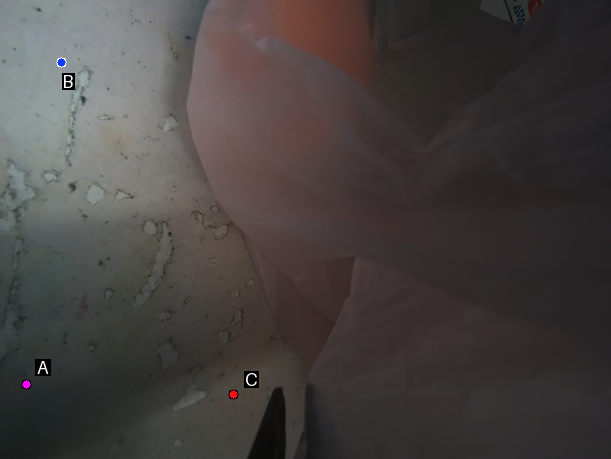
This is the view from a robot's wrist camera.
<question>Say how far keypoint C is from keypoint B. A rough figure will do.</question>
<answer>17 centimetres</answer>
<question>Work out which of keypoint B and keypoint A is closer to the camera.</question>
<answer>Keypoint A</answer>
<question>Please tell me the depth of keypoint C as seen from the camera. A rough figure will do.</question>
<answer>13 centimetres</answer>
